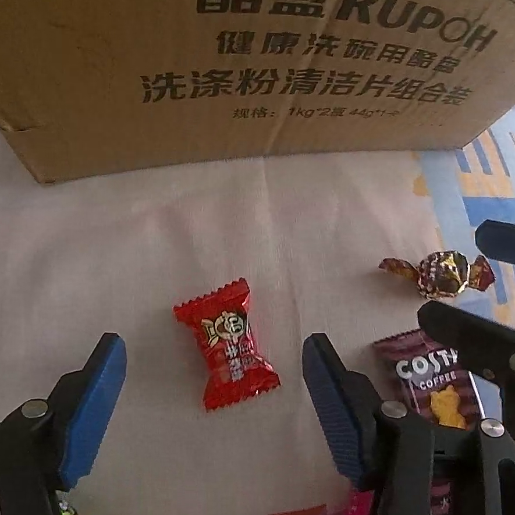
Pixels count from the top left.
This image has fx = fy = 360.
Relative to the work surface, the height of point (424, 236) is 0.0 cm.
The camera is 13.5 cm above the work surface.
